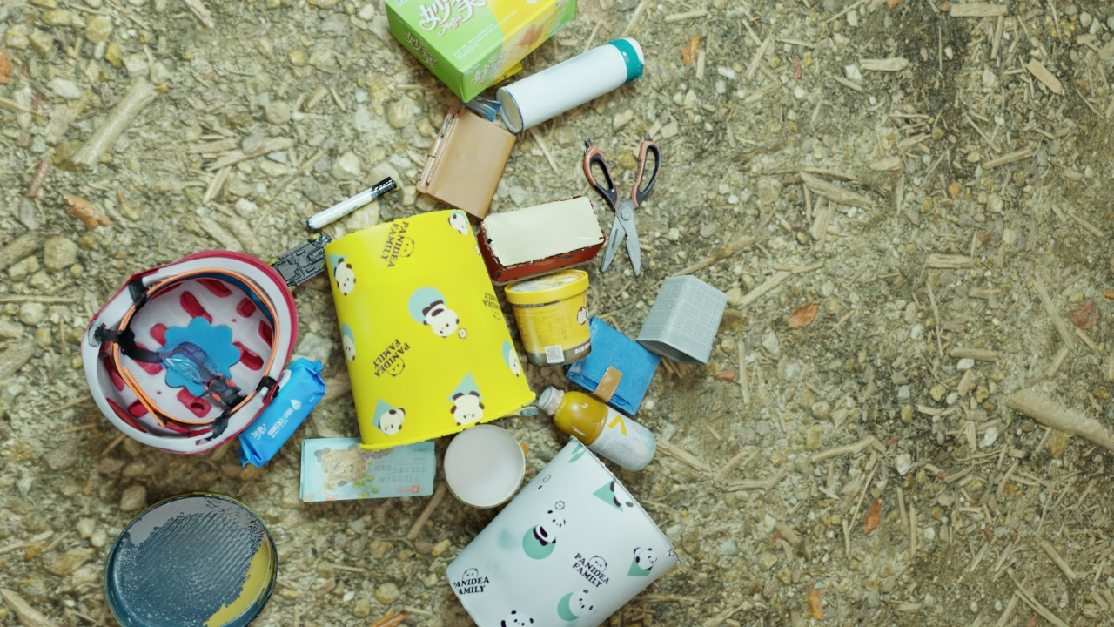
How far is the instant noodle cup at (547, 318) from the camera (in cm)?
112.6
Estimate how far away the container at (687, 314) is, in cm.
121.3
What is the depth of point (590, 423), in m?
1.144
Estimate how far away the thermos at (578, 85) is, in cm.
114.7
